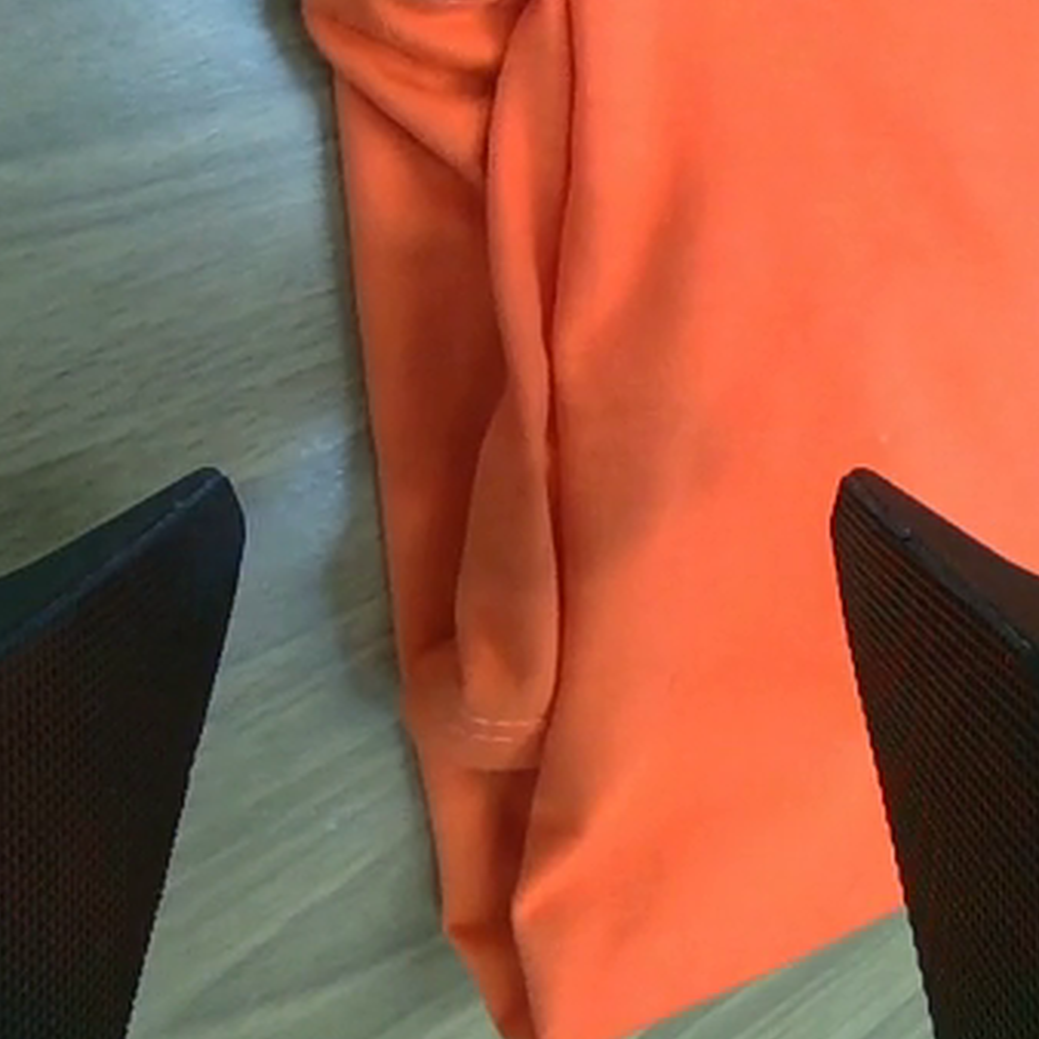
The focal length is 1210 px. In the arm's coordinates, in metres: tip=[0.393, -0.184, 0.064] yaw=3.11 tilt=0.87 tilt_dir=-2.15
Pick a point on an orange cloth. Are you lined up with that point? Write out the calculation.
Orange cloth: at (828, 112)
Going straight down, the gripper lands at: (399, 430)
Offset right in the picture ≈ 0.064 m
Offset up in the picture ≈ 0.048 m
Picture right, in the arm's axes = (cos(yaw), sin(yaw)) = (cos(3.11), sin(3.11)) = (-1.000, 0.032)
Picture up, in the arm's axes = (-sin(yaw), cos(yaw)) = (-0.032, -1.000)
Move = offset right · picture right + offset up · picture up = 0.064 · (-1.000, 0.032) + 0.048 · (-0.032, -1.000) = (-0.066, -0.046) m
Goal = tip + move = (0.393, -0.184) + (-0.066, -0.046) = (0.327, -0.230) m
Length of the move = √((-0.066)² + (-0.046)²) = 0.080 m
Lined up (within 0.02 m)? 0.080 ≥ 0.02, so no
